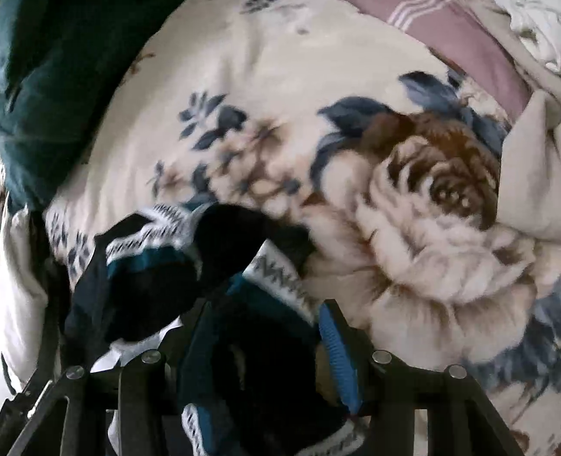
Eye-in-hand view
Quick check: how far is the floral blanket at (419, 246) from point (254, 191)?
around 11.8 centimeters

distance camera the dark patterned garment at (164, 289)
around 19.2 centimeters

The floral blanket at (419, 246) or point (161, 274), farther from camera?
point (161, 274)

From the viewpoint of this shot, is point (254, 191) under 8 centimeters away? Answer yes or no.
no

